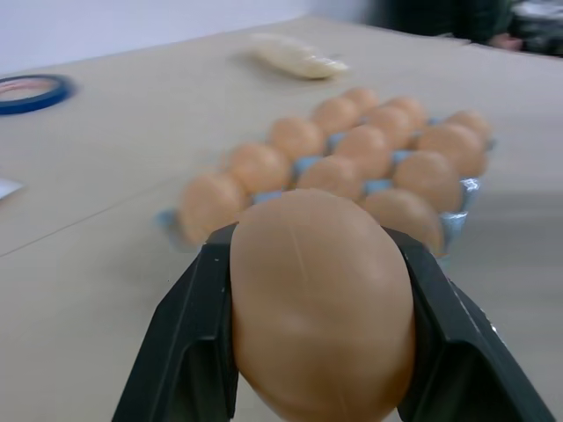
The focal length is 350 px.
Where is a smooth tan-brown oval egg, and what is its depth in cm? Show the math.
Location: (323, 318)
Endpoints: (233, 310), (412, 302)
Apparent span = √((412 - 233)² + (310 - 302)²) = 179 px
True span ≈ 3.3 cm
Depth = focal length · true span / apparent span = 350 · 3.3 / 179 = 6.5 cm
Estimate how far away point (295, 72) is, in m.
0.480
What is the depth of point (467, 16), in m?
0.917
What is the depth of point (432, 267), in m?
0.070
